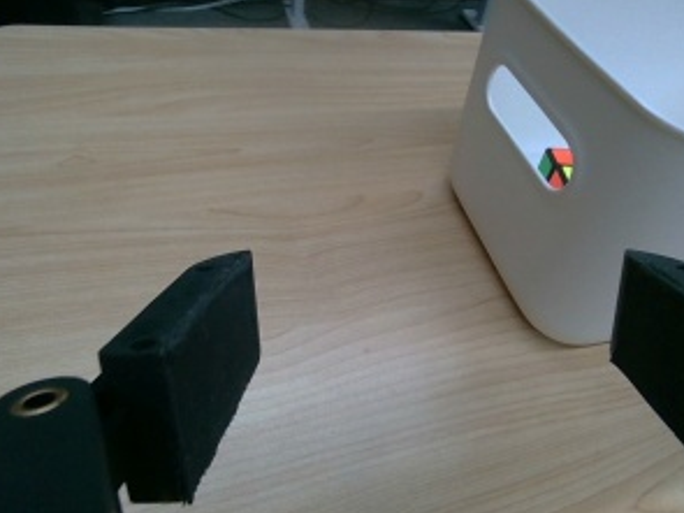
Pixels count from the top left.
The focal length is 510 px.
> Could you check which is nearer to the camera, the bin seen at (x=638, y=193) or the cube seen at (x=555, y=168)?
the bin
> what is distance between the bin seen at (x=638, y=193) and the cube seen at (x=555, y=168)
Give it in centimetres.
10.6 cm
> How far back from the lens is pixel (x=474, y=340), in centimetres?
27.7 cm
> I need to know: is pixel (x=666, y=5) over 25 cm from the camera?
yes
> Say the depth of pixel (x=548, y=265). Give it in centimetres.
24.5 cm
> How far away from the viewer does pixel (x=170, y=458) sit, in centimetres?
7.0 cm
